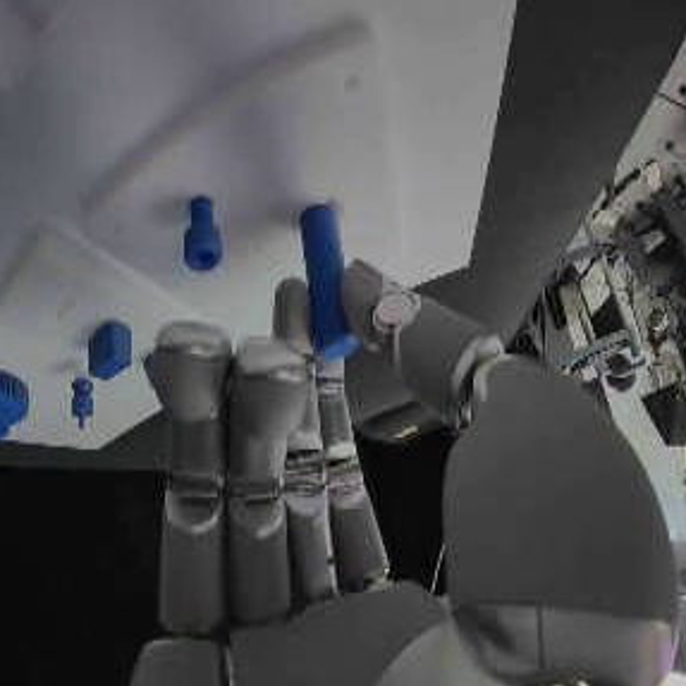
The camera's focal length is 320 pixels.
Work out how far the spot at pixel (266, 127) is from the camera's viewpoint. [millimetres]
98 mm, roughly.
Please estimate how far the spot at pixel (266, 127) lies from the spot at pixel (237, 72). [millimetres]
Estimated: 18 mm.
The spot at pixel (314, 113) is how far from the camera? [millimetres]
It's roughly 99 mm from the lens.
Range to the spot at pixel (503, 92)? [millimetres]
Approximately 111 mm.
distance camera the spot at pixel (154, 455)
[millimetres]
Roughly 407 mm.
How far off is the spot at pixel (617, 333) from whoever took this picture? [millimetres]
Around 991 mm.
